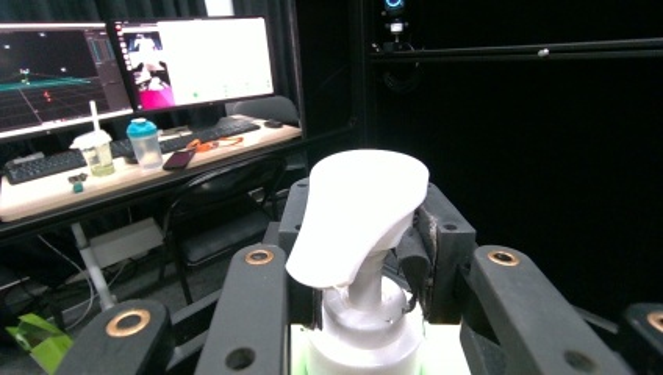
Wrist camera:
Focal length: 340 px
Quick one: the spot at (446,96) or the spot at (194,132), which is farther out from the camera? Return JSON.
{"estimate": "spot at (194,132)"}
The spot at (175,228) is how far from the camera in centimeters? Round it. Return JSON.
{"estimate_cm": 131}
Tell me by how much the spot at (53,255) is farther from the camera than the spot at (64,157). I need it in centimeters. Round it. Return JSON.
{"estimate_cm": 39}
